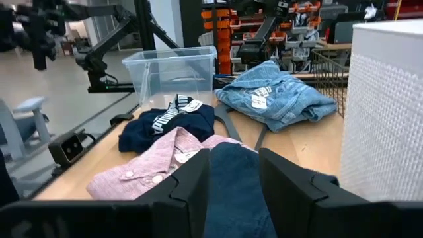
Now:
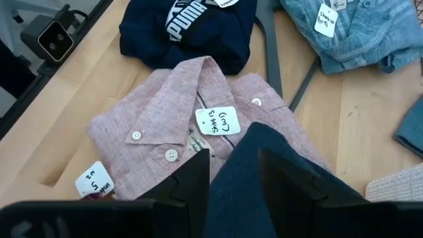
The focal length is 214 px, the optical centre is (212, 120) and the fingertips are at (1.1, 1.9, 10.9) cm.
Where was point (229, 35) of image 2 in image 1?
[197, 123]
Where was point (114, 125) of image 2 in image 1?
[111, 174]
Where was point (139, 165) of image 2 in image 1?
[131, 192]
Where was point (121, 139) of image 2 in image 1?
[117, 179]
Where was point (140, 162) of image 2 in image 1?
[131, 190]
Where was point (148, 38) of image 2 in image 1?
[139, 135]
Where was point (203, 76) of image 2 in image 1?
[179, 138]
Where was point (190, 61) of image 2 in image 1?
[168, 132]
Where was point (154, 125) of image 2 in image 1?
[144, 165]
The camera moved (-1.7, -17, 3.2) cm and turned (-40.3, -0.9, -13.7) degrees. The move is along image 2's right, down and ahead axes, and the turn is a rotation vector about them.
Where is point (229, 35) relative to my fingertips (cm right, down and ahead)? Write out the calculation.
In image 1: (197, 123)
Lens distortion: small
With the camera's turn undone = (197, 123) rotated by (40.3, 0.9, 13.7) degrees = (219, -59)
Shift in y = -59 - 35 = -94 px
Pixels from centre = -59 - 120 = -179 px
Depth = (focal length * move down - pixels from centre * move ahead) / shift = (214 * (-17) - (-179) * 3.2) / (-94) = (-3638 - (-572.8)) / (-94) = -3065.2 / (-94) = 32.6 cm
Right of the camera = (x - centre x) * depth / focal length = (229 - 212) * 32.6 / 214 = 2.6 cm
Down from the camera = (y - centre y) * depth / focal length = (35 - 120) * 32.6 / 214 = -12.9 cm
From the fingertips = (right, down, depth) - fingertips = (2.6, -12.9, 32.6) - (1.1, 1.9, 10.9) = (1.5, -14.8, 21.7) cm
Between the fingers? no
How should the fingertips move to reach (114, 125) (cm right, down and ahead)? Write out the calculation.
In image 1: (111, 174)
Lens distortion: small
With the camera's turn undone = (111, 174) rotated by (40.3, 0.9, 13.7) degrees = (112, -13)
Shift in y = -13 - 125 = -138 px
Pixels from centre = -13 - 120 = -133 px
Depth = (focal length * move down - pixels from centre * move ahead) / shift = (214 * (-17) - (-133) * 3.2) / (-138) = (-3638 - (-425.6)) / (-138) = -3212.4 / (-138) = 23.3 cm
Right of the camera = (x - centre x) * depth / focal length = (114 - 212) * 23.3 / 214 = -10.7 cm
Down from the camera = (y - centre y) * depth / focal length = (125 - 120) * 23.3 / 214 = 0.5 cm
From the fingertips = (right, down, depth) - fingertips = (-10.7, 0.5, 23.3) - (1.1, 1.9, 10.9) = (-11.8, -1.4, 12.4) cm
Between the fingers? no
